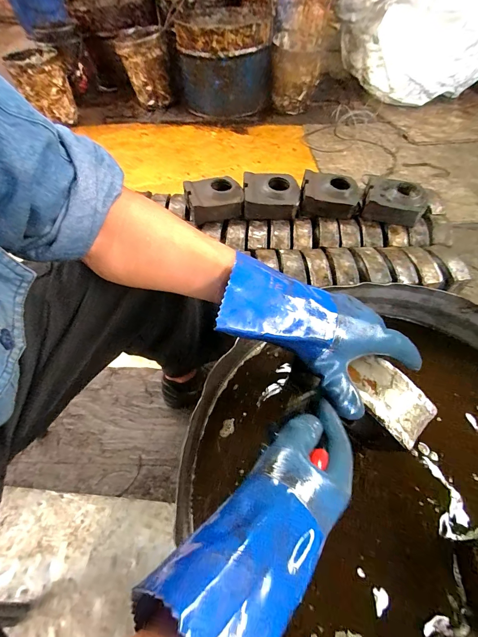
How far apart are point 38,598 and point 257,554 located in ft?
2.308

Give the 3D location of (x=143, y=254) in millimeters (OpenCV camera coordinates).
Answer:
(-98, -66, 306)

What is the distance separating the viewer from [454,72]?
182.1 centimetres

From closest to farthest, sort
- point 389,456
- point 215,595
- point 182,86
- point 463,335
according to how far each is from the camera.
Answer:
point 215,595, point 389,456, point 463,335, point 182,86

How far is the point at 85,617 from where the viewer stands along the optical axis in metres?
0.561

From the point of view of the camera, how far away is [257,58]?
70.91 inches

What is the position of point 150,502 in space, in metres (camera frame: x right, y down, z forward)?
(-0.196, 0.411, 0.664)

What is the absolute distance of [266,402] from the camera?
47.7cm

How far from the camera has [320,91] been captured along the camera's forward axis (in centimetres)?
226.3

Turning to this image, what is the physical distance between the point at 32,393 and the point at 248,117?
2.227m

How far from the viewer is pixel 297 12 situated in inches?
73.87

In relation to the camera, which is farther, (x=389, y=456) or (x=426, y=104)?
(x=426, y=104)

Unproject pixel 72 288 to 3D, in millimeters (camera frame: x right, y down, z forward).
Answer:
(-203, -37, 364)

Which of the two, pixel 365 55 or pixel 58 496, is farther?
pixel 365 55

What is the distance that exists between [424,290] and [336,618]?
0.470 m

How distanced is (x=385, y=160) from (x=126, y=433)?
1.891 m

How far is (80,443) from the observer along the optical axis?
761mm

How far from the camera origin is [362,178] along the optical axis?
1.489m

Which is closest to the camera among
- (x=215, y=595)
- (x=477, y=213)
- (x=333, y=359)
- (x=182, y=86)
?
(x=215, y=595)

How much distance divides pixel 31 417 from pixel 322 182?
1054 millimetres

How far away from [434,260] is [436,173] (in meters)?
1.038

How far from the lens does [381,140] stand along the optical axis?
1837 millimetres
